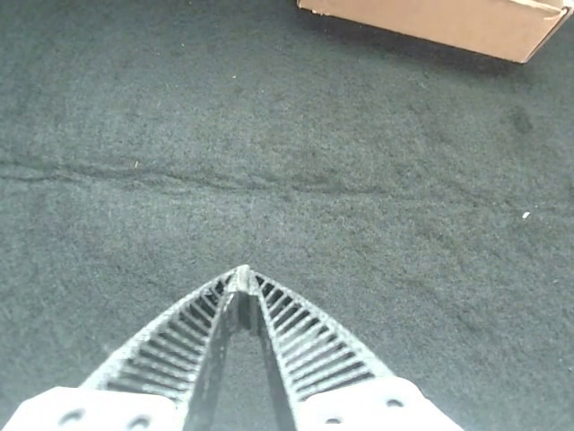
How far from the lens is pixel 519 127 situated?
299 mm

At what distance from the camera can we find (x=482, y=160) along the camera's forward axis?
28.2cm

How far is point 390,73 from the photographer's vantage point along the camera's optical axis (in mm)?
320

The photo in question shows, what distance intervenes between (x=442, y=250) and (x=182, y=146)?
0.581ft

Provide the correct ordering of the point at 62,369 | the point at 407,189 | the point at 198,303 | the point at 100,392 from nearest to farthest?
1. the point at 100,392
2. the point at 198,303
3. the point at 62,369
4. the point at 407,189

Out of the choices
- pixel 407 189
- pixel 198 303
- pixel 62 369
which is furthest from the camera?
pixel 407 189

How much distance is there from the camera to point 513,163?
0.28 meters

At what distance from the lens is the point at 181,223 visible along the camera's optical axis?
24.0cm

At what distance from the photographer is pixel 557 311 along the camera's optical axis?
0.747 ft

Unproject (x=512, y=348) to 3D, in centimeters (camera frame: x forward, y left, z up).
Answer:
(21.6, -11.9, -7.2)

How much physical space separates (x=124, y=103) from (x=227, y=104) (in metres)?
0.07

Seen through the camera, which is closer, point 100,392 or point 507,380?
point 100,392

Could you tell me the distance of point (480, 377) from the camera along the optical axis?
8.16 inches

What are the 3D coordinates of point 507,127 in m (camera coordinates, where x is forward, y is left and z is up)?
(0.299, -0.161, 0.063)

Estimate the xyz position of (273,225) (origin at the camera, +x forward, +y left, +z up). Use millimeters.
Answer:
(244, 9, -8)

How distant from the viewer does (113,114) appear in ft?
0.90

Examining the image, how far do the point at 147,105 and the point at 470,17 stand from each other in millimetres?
255

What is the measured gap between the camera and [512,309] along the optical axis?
227 mm

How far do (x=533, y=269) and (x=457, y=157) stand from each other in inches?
3.46

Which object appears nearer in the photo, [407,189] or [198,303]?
[198,303]

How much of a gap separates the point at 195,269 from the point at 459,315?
14.8cm

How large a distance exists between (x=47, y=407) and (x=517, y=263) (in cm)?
24.7

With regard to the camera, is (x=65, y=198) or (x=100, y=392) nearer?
(x=100, y=392)
